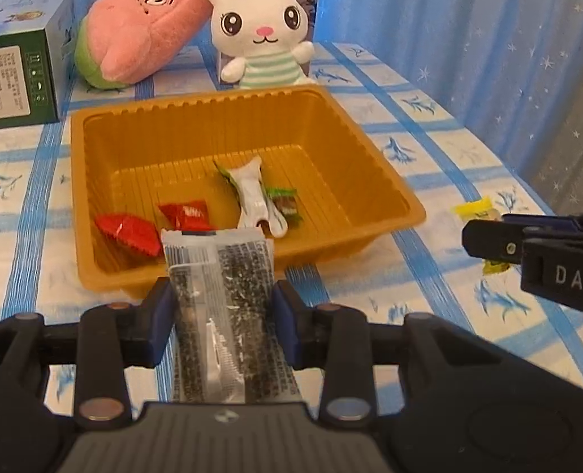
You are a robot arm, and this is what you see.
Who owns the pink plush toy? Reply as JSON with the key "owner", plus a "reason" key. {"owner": null, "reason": "The photo can't show who owns the plush toy."}
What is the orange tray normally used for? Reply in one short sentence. It is used for holding or carrying small items.
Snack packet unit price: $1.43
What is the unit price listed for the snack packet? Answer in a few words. $1.43 each
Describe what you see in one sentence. A black gripper is at a clear and dark packet in front of an orange tray holding a few small wrapped items, on a blue-and-white patterned tablecloth with plush toys behind it.
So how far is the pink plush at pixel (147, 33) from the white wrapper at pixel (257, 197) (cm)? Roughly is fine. Roughly 29 cm.
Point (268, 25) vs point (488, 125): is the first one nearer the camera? Yes
